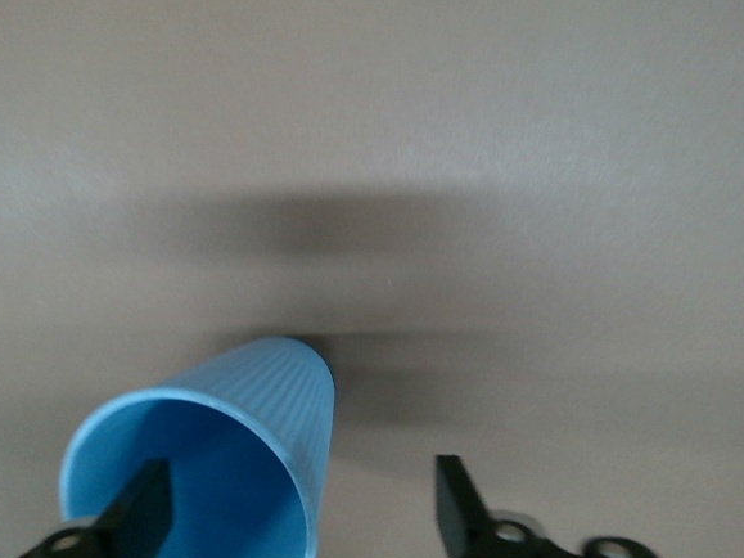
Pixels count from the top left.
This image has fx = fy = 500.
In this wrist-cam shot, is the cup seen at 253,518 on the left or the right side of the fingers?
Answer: left
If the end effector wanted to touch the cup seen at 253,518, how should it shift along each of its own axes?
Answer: left by 2.1 centimetres; down by 3.5 centimetres; forward by 2.8 centimetres
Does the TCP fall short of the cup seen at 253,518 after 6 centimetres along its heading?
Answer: no
